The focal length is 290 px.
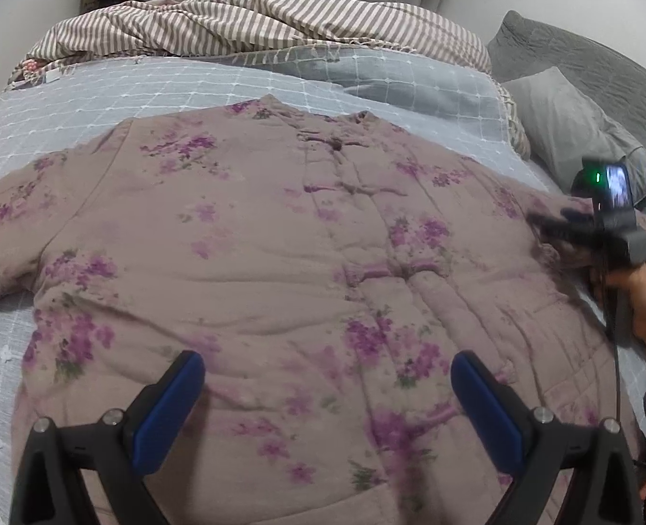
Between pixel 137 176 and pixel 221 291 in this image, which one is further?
pixel 137 176

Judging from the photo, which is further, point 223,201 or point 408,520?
point 223,201

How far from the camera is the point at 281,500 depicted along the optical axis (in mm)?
96

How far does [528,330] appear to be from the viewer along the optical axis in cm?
19.2

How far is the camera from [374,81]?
56.4 cm

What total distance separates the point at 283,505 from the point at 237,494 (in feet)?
0.07

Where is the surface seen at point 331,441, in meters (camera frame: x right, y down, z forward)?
(0.004, 0.084, 0.120)

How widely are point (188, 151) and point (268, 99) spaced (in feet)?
0.54

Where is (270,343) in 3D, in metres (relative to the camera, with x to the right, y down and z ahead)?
(-0.028, 0.042, 0.147)

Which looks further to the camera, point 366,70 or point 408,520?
point 366,70

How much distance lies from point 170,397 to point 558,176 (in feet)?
3.35

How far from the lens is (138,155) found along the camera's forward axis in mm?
236

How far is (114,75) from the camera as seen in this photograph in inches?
17.77

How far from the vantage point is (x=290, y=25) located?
0.52m

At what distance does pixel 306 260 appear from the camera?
20.6 cm

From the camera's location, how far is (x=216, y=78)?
1.574ft

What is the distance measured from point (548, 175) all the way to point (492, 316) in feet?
2.64

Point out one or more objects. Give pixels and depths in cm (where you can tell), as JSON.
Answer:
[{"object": "jacket", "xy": [291, 267], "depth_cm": 19.6}, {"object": "bed", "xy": [28, 129]}, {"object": "striped quilt", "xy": [253, 24]}, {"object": "grey pillow", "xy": [573, 124]}]
